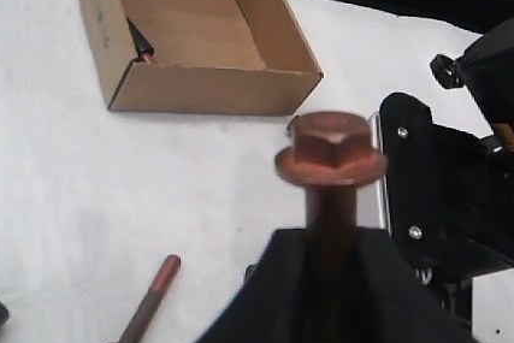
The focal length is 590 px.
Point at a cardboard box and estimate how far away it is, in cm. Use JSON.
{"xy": [205, 0], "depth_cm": 51.3}
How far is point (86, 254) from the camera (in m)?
0.319
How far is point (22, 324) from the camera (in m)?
0.282
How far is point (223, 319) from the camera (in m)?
0.083
